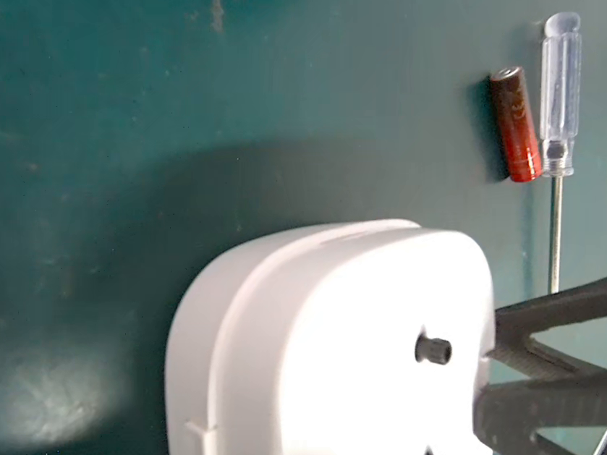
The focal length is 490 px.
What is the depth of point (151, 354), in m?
0.106
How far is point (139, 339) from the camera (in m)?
0.103
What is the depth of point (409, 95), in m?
0.165
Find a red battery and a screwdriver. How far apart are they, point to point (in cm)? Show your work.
Red battery: pixel (506, 82), depth ≈ 20.1 cm
Screwdriver: pixel (560, 79), depth ≈ 24.5 cm
Gap in the image plane ≈ 5.0 cm
Depth gap = 24.5 − 20.1 = 4.4 cm
Straight-line distance = √(gap in the image plane² + depth gap²) = √(5.0² + 4.4²) = 6.7 cm
